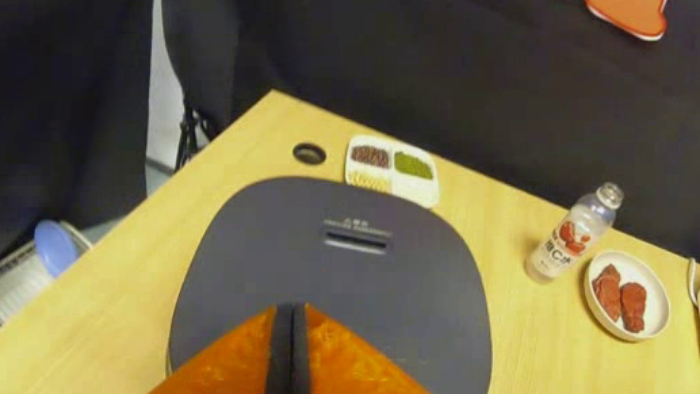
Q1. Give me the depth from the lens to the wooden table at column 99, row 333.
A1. Close to 35.0 centimetres.

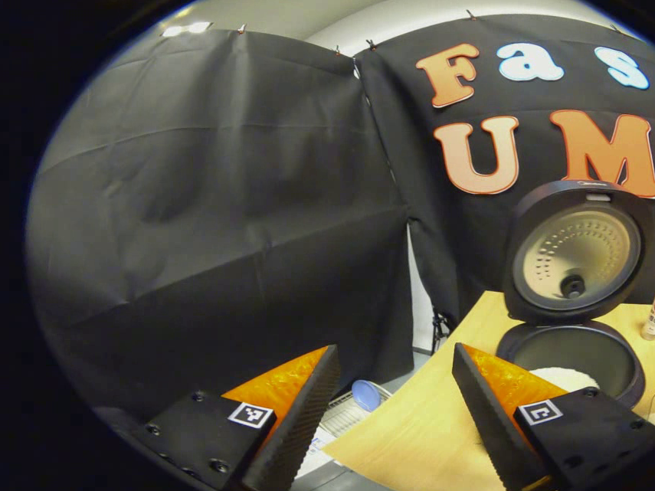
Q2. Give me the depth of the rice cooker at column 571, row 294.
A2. Close to 21.8 centimetres.

